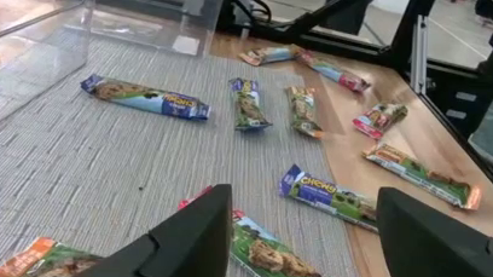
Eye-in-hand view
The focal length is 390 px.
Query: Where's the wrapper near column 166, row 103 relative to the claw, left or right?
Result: Left
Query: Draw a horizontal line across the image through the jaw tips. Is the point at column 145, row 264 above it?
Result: No
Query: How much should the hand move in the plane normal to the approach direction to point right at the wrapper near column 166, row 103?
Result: 13.1 centimetres to the left, 5.3 centimetres down
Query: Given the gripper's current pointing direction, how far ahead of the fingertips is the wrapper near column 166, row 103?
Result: 31.4 centimetres
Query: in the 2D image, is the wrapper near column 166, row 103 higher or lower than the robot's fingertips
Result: Higher
